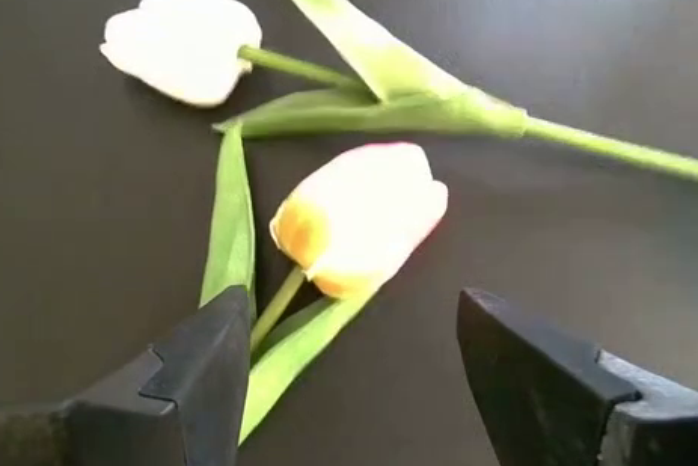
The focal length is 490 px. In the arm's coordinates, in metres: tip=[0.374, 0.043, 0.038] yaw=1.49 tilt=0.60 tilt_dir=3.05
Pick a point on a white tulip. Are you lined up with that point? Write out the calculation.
White tulip: pixel (184, 47)
Where the gripper would land if lowered vertically: (359, 319)
Error right in the picture ≈ -0.054 m
Error up in the picture ≈ 0.079 m
Picture right, in the arm's axes = (cos(yaw), sin(yaw)) = (cos(1.49), sin(1.49)) = (0.081, 0.997)
Picture up, in the arm's axes = (-sin(yaw), cos(yaw)) = (-0.997, 0.081)
Move = error right × picture right + error up × picture up = -0.054 × (0.081, 0.997) + 0.079 × (-0.997, 0.081) = (-0.083, -0.047) m
Target = tip + move = (0.374, 0.043) + (-0.083, -0.047) = (0.291, -0.004) m
Distance to move = √((-0.083)² + (-0.047)²) = 0.095 m
Lined up (within 0.02 m)? 0.095 ≥ 0.02, so no
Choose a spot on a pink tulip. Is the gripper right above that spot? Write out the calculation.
Pink tulip: pixel (362, 213)
Where the gripper would land if lowered vertically: (359, 319)
Error right in the picture ≈ -0.002 m
Error up in the picture ≈ 0.025 m
Picture right, in the arm's axes = (cos(yaw), sin(yaw)) = (cos(1.49), sin(1.49)) = (0.081, 0.997)
Picture up, in the arm's axes = (-sin(yaw), cos(yaw)) = (-0.997, 0.081)
Move = error right × picture right + error up × picture up = -0.002 × (0.081, 0.997) + 0.025 × (-0.997, 0.081) = (-0.025, 0.000) m
Target = tip + move = (0.374, 0.043) + (-0.025, 0.000) = (0.349, 0.043) m
Distance to move = √((-0.025)² + 0.000²) = 0.025 m
Lined up (within 0.02 m)? 0.025 ≥ 0.02, so no
